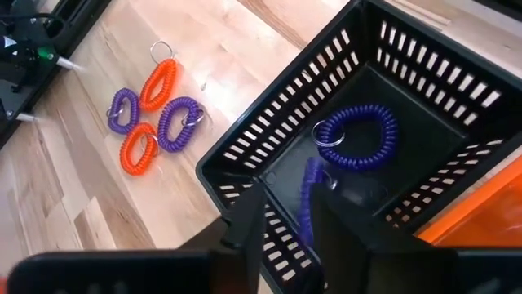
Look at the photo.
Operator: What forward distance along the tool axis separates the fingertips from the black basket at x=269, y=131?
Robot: 8.7 centimeters
